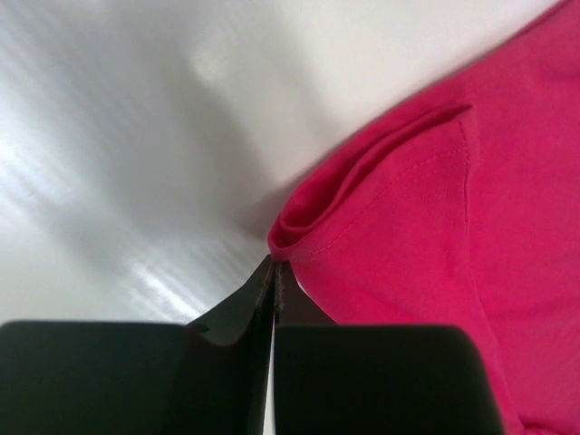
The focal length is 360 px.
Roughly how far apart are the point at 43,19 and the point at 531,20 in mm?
189

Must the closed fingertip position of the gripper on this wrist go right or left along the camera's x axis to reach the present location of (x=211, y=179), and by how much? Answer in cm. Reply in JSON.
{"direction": "left", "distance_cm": 2.4}

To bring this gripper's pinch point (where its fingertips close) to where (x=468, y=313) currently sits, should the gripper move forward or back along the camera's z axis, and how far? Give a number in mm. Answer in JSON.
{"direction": "forward", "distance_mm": 60}

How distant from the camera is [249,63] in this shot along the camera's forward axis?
124mm

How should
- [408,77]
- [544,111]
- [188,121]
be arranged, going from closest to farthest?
[188,121] → [408,77] → [544,111]

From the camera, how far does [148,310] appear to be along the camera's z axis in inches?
6.05

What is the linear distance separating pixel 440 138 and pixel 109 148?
0.133 meters

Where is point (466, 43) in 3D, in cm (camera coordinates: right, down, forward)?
(7.5, -7.5, 15.0)

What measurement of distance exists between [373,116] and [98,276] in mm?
130

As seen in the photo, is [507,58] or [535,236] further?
[535,236]

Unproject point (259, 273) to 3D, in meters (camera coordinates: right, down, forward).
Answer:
(-0.010, 0.018, 0.121)

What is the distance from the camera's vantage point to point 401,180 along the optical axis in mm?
158

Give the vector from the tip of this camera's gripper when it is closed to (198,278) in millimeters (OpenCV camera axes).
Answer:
(-34, 9, 6)

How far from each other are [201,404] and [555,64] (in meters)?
0.199

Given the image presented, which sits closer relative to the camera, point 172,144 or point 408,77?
point 172,144

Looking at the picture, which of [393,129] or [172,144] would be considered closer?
[172,144]

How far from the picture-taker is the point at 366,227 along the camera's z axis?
0.529ft

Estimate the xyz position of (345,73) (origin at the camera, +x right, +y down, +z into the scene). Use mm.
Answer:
(22, -57, 138)

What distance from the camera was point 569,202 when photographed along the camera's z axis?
20.0cm

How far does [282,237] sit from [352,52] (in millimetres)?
78

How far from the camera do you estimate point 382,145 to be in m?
0.148

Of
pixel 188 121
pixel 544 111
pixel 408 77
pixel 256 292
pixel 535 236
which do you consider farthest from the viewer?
pixel 535 236

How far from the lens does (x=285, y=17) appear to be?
0.122 meters

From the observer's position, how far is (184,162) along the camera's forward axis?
0.132 meters

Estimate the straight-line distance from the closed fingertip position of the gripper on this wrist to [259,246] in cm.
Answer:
1.3

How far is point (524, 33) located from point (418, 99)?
2.30 inches

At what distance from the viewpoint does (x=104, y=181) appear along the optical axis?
0.410 ft
